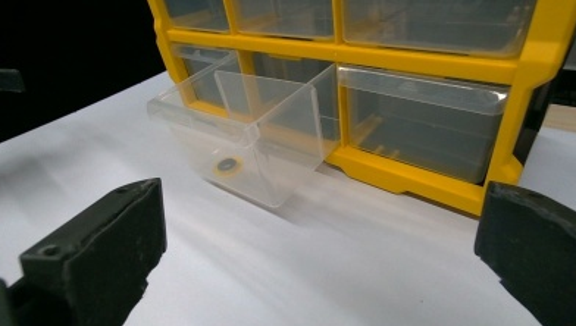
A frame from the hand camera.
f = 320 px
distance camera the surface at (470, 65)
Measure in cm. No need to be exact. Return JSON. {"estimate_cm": 19}
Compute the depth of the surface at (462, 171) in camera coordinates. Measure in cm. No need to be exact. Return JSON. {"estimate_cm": 24}
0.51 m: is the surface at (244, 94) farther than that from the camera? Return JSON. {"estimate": false}
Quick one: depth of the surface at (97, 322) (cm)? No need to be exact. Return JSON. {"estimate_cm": 6}
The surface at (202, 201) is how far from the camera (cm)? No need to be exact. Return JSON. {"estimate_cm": 31}
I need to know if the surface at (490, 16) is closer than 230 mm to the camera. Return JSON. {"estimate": true}
